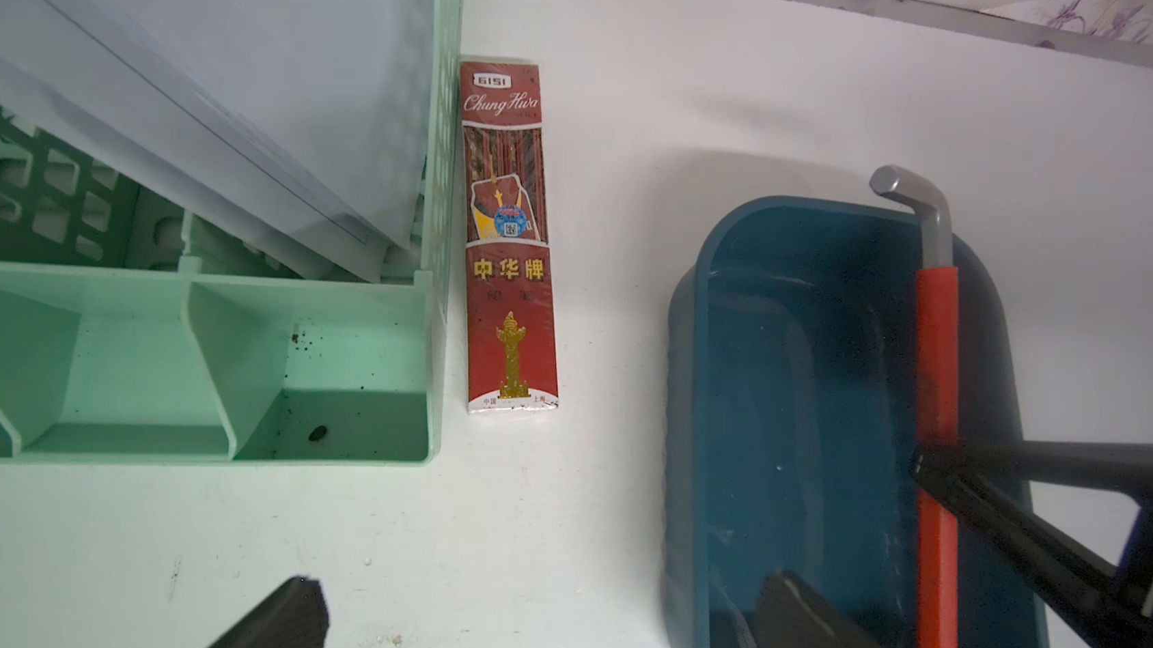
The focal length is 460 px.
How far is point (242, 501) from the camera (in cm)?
23.0
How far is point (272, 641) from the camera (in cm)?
7.8
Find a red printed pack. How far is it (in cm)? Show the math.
Location: (508, 263)
Opposite edges: (504, 64), (513, 408)
Size in pixels = sqrt((513 - 504)^2 + (408 - 64)^2) = 344 px
True size ≈ 19.2 cm
Distance from the camera = focal length * true size / size in pixels = 460 * 19.2 / 344 = 25.7 cm
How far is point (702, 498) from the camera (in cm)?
19.8
